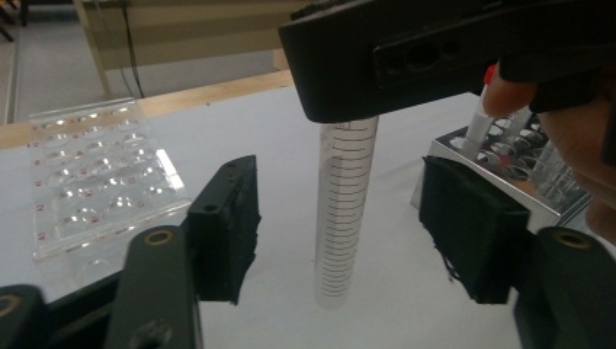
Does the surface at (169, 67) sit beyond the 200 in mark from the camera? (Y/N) N
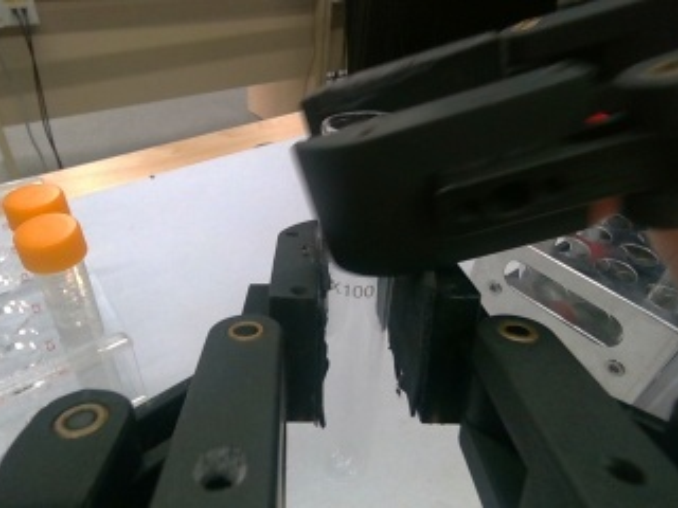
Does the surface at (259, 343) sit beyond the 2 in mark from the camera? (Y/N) Y
